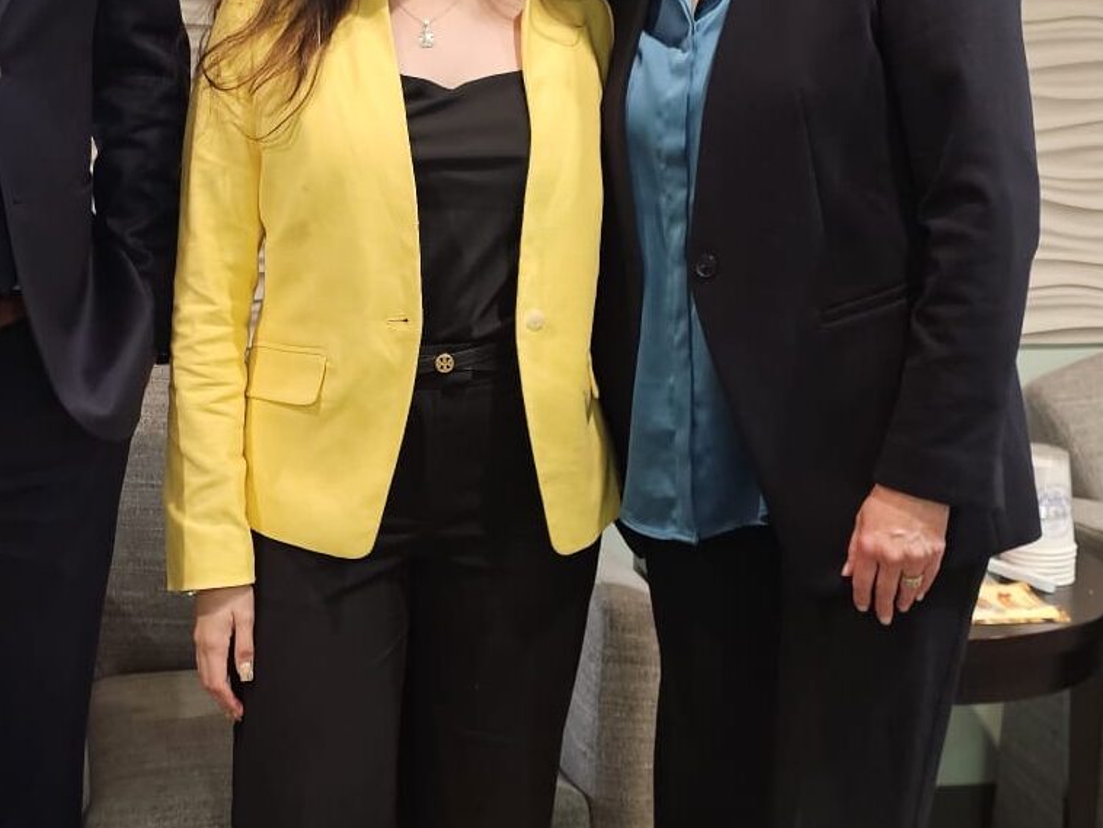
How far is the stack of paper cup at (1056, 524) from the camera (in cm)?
235.0
